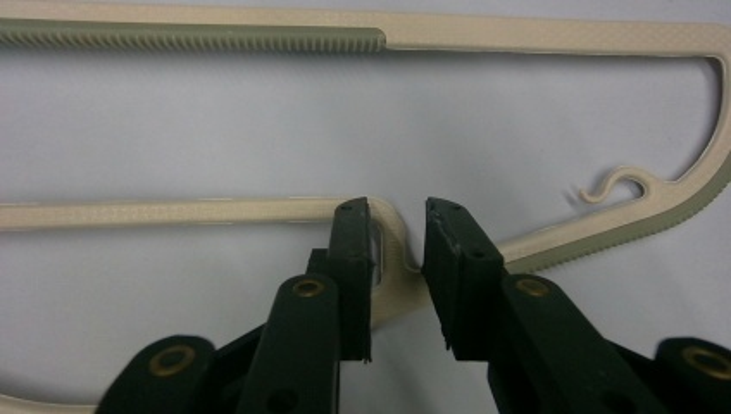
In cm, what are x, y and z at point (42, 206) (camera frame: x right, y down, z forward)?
(-8.8, 0.0, 10.2)

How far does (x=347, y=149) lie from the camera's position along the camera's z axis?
0.376ft

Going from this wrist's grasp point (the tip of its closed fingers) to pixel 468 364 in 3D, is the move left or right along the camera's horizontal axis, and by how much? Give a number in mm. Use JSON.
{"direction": "right", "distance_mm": 21}

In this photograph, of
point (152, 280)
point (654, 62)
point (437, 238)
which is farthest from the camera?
point (654, 62)

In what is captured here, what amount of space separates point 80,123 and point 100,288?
4.8cm

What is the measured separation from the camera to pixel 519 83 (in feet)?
0.408

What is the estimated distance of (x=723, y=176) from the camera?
0.411 ft

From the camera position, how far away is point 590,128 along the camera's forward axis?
125mm

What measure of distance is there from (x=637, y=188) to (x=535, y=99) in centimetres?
4.5

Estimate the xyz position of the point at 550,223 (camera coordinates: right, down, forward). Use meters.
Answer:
(0.059, 0.005, 0.119)

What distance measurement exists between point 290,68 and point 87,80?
0.193ft

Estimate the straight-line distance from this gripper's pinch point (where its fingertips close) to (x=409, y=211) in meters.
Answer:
0.007

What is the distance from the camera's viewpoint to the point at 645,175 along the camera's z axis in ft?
0.403

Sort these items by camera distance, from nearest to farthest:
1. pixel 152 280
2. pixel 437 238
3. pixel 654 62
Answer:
pixel 437 238
pixel 152 280
pixel 654 62

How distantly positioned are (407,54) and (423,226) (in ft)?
0.184

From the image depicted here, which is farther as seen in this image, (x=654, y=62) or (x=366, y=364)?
(x=654, y=62)

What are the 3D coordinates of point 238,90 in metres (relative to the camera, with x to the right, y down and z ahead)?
(-0.038, -0.035, 0.113)

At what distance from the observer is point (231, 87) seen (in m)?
0.113

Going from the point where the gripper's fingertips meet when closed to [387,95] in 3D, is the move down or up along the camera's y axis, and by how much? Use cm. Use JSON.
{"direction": "up", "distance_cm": 4.2}

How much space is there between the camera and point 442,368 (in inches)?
4.27

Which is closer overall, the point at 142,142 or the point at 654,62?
the point at 142,142

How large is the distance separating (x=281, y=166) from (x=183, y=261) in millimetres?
38

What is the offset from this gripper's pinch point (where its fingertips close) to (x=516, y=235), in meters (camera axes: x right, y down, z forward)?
(0.038, 0.002, 0.004)

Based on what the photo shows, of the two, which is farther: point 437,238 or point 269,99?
point 269,99

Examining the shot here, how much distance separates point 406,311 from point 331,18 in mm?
90

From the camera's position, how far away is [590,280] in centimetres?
11.8

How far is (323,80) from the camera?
0.117m
